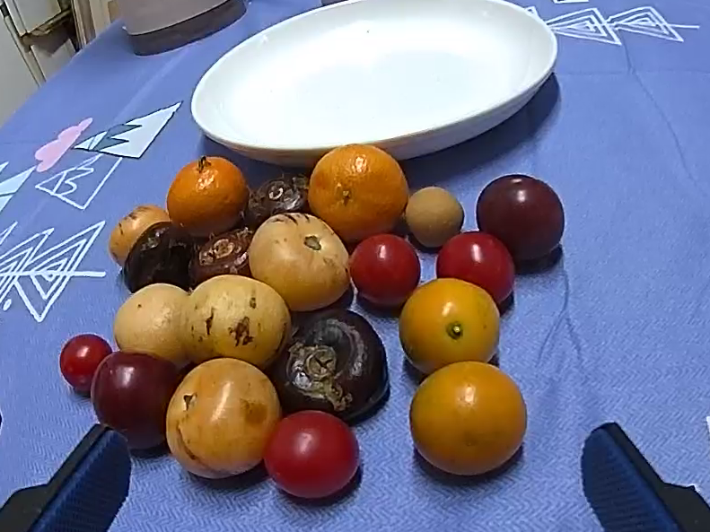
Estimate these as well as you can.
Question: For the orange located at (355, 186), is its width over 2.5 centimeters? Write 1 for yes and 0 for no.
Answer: 1

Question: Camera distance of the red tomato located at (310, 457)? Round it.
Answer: Around 17 centimeters.

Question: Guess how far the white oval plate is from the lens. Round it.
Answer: Around 39 centimeters.

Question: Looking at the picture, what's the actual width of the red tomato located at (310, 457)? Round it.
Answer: Around 3 centimeters.

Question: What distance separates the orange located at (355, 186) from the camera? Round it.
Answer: Around 25 centimeters.

